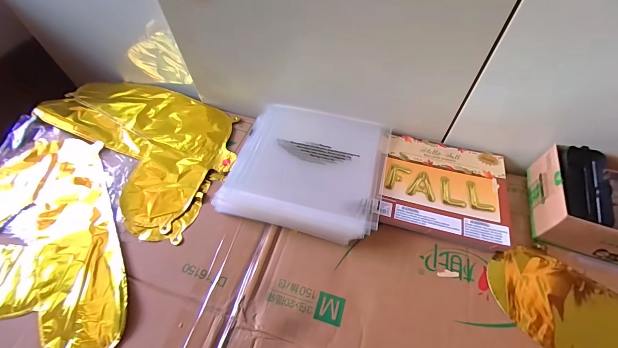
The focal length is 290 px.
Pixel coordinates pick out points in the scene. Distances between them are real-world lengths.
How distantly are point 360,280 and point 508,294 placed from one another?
188mm

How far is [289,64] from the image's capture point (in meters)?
0.568

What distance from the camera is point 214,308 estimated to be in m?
0.367

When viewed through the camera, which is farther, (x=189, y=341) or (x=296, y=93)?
(x=296, y=93)

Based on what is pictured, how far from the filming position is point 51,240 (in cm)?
42.0

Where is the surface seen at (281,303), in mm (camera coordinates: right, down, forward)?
(-34, 163, 367)

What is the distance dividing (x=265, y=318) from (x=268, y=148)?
0.250 meters

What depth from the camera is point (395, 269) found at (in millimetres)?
391

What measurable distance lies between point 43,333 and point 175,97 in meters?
0.440

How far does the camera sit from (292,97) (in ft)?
1.988

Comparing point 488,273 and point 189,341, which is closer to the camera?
point 189,341

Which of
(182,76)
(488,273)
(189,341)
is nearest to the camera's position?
(189,341)

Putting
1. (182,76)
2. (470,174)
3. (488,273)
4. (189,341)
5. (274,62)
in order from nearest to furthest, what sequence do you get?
(189,341), (488,273), (470,174), (274,62), (182,76)

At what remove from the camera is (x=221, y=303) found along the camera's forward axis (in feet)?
1.216

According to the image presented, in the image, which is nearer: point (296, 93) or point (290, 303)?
point (290, 303)

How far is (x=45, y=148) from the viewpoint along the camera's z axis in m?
0.527

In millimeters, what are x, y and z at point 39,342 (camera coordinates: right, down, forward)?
(-326, 203, 352)

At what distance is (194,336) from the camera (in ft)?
1.152

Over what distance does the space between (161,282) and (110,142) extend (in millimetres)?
290

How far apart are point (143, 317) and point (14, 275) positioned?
0.204 meters

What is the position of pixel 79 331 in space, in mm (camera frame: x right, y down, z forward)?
(-279, 190, 353)

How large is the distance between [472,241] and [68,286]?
0.545 meters

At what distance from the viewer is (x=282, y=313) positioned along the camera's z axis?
14.18 inches
